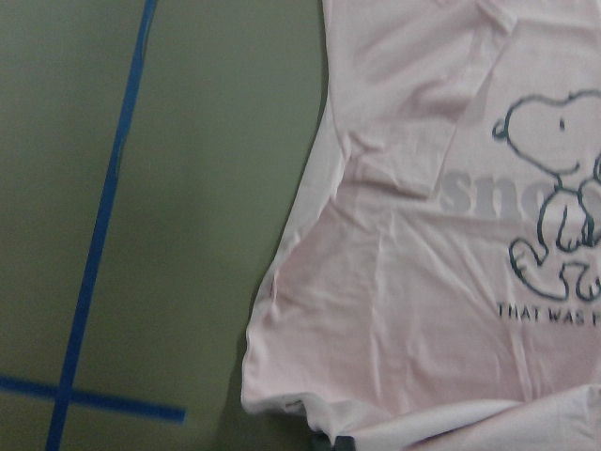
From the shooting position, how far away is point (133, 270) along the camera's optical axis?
13.39 inches

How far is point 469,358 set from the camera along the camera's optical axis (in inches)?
13.70

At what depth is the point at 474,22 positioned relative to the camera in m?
0.374

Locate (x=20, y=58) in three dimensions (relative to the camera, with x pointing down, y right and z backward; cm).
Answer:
(-13.7, -22.7, -35.2)

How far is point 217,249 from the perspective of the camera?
34.6cm

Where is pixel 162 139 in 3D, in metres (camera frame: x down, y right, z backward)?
(-0.072, -0.112, -0.355)

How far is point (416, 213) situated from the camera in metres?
0.354

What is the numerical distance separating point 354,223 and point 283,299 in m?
0.082

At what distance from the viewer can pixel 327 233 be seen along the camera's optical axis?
34.1cm

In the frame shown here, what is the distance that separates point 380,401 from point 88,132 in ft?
1.027

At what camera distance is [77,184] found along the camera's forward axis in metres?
0.342

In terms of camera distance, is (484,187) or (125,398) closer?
(125,398)

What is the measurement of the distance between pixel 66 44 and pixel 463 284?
0.377 metres

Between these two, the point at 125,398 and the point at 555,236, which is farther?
the point at 555,236

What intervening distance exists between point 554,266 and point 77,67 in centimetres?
41.8

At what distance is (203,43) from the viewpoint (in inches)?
14.43

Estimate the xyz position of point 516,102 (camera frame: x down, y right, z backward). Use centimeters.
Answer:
(-10.3, 17.8, -36.0)

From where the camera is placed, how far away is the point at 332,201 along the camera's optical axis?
34.4 cm

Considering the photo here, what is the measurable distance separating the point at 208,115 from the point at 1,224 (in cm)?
18.1

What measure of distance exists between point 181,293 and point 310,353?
11.0cm

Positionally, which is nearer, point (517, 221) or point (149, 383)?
point (149, 383)
